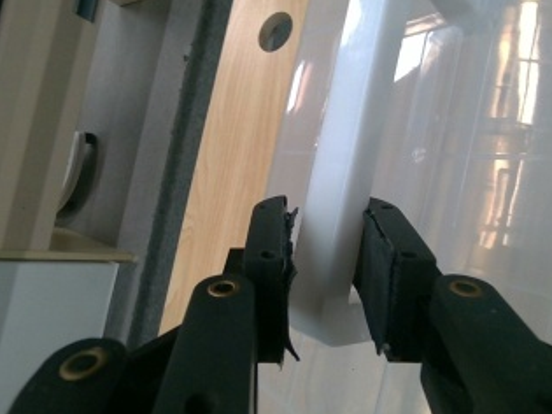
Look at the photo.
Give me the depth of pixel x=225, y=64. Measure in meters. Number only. 0.49
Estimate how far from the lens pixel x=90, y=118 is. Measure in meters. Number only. 1.85
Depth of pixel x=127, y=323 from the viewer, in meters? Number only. 1.47
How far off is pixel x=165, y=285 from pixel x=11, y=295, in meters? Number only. 0.46
